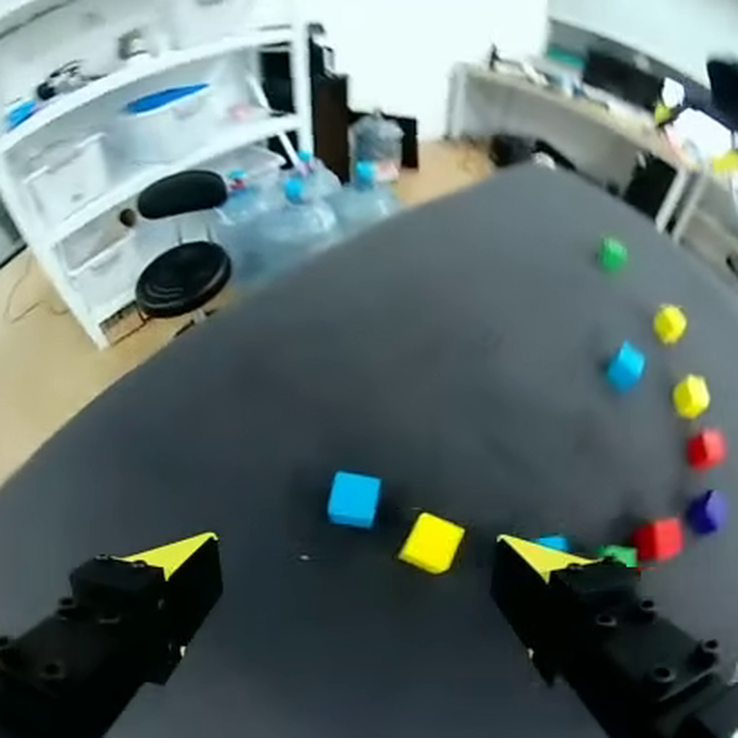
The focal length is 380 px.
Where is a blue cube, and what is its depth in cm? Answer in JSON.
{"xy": [351, 506], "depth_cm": 23.9}
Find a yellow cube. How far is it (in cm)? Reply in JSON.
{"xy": [432, 542], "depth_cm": 22.7}
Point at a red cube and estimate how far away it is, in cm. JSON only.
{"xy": [656, 539], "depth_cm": 21.4}
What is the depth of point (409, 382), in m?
0.326
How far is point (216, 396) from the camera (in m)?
0.318
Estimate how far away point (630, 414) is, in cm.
30.6
